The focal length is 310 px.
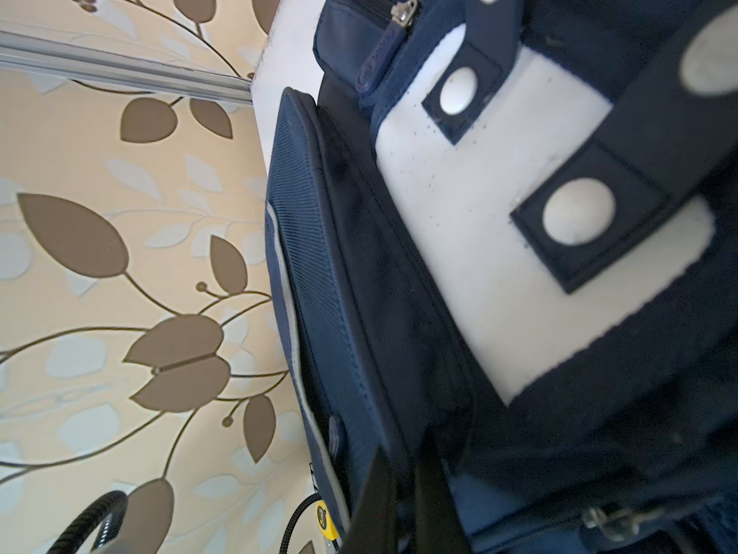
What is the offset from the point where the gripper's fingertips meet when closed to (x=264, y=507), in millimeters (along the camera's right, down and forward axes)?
(-214, 378, 552)

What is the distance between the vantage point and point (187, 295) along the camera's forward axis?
1.982ft

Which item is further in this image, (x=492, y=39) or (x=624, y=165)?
(x=492, y=39)

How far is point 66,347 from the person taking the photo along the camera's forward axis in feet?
1.674

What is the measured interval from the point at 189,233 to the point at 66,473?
374 mm

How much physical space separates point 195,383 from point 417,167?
0.621 meters

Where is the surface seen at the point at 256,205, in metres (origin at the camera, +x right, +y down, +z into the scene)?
(-0.236, -0.143, 0.689)

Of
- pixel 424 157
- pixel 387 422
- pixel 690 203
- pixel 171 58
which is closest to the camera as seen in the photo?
pixel 690 203

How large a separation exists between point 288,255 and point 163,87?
24.22 inches

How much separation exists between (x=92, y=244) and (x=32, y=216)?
7.3 cm

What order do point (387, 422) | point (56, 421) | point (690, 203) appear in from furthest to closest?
point (56, 421) → point (387, 422) → point (690, 203)

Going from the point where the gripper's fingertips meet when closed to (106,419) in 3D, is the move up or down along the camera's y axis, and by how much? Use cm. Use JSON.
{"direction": "down", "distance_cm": 15.6}

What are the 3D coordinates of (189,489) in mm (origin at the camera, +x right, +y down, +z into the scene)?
(-310, 345, 580)

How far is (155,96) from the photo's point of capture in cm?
60.8

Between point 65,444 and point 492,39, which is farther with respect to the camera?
point 65,444

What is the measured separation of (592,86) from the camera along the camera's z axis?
7.1 centimetres

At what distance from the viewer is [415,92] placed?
12.5cm

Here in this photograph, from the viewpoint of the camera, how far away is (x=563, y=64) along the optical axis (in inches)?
3.03

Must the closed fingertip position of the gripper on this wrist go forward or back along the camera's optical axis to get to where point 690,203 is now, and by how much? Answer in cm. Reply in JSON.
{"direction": "back", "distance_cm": 4.0}

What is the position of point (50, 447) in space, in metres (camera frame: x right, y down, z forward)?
(-0.449, 0.225, 0.491)

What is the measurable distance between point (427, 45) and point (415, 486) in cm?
14.0

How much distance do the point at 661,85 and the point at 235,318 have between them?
2.221ft

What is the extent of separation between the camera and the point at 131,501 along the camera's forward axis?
0.535 metres

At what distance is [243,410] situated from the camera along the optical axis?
0.638 m

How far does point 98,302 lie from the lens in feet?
1.759

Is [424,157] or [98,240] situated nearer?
[424,157]

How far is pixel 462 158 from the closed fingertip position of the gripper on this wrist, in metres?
0.090
